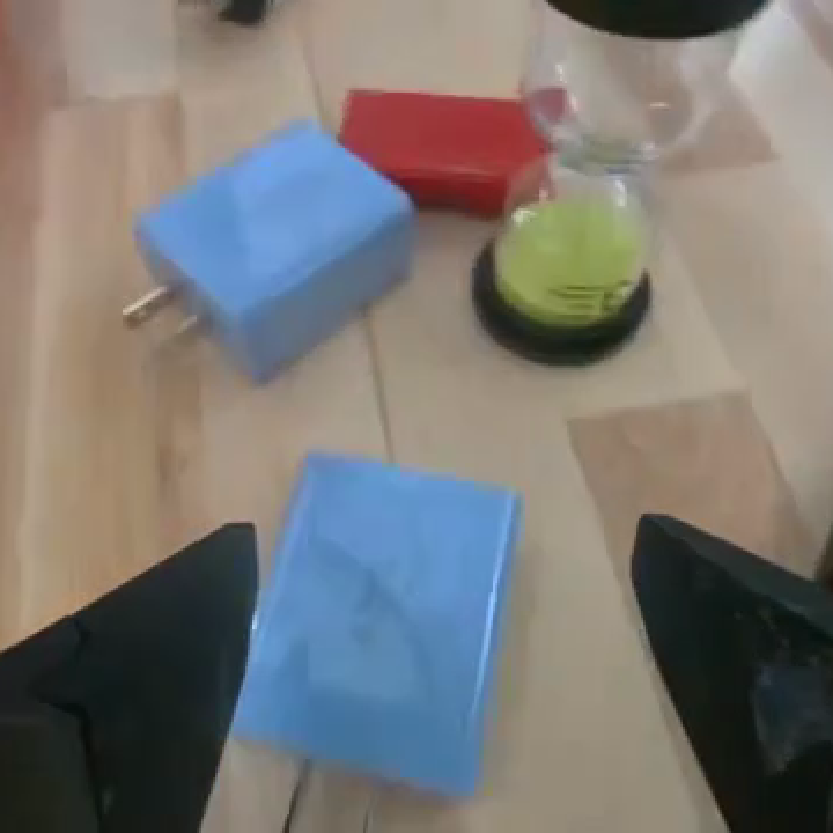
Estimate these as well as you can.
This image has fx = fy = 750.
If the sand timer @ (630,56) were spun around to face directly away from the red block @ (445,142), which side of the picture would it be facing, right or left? Right
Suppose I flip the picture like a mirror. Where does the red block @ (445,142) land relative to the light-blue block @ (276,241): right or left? Left
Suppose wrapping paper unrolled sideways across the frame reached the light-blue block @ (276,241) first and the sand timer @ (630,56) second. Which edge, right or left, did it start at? Left
